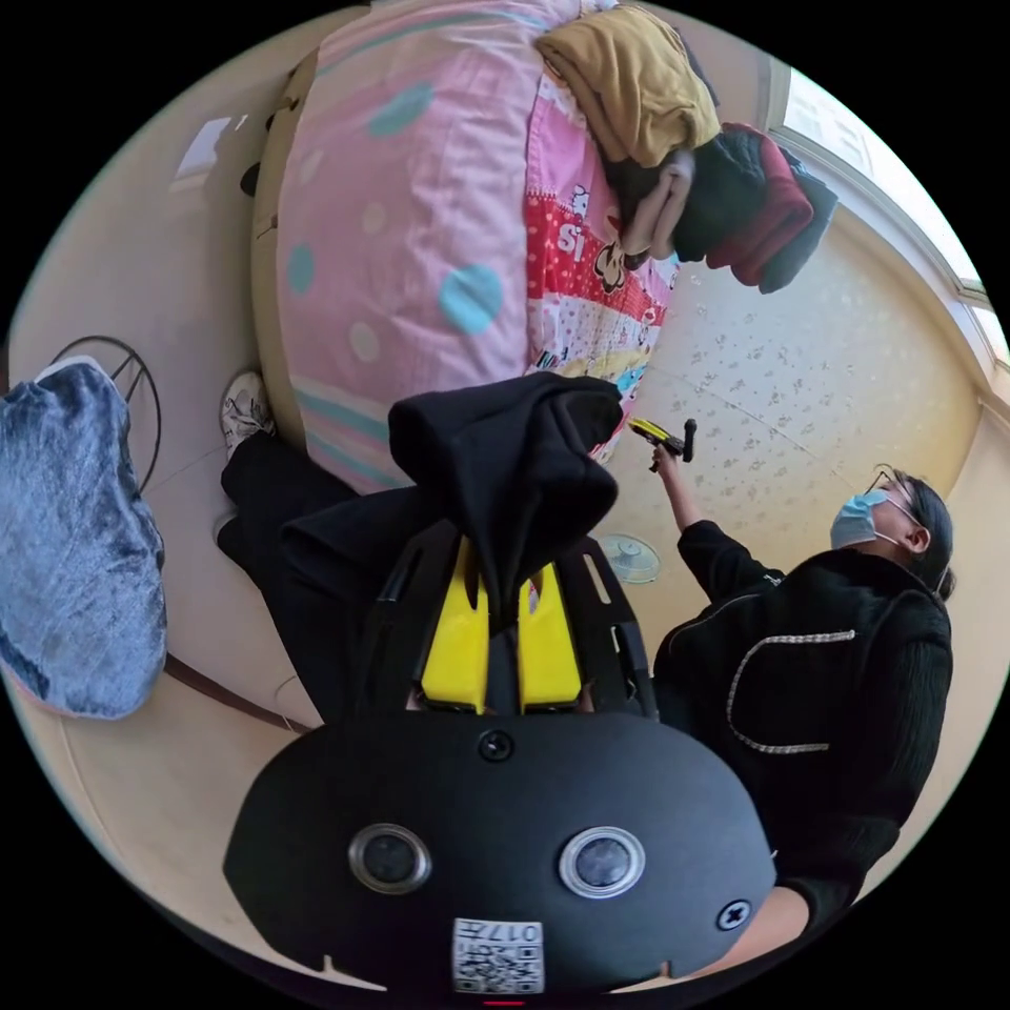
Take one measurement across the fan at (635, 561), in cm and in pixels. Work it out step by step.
True span ≈ 35.1 cm
Endpoints: (620, 533), (646, 582)
Span in the image = √((646 - 620)² + (582 - 533)²) = 55 px
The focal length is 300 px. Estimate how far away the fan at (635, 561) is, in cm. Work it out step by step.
Distance = focal length × true span / span in the image = 300 × 35.1 / 55 = 191.5 cm
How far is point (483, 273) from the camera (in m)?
0.265
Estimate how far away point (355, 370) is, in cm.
35.8
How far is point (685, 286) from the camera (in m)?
1.166
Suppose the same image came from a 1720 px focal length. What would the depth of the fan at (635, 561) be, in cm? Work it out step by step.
Distance = focal length × true span / span in the image = 1720 × 35.1 / 55 = 1097.7 cm
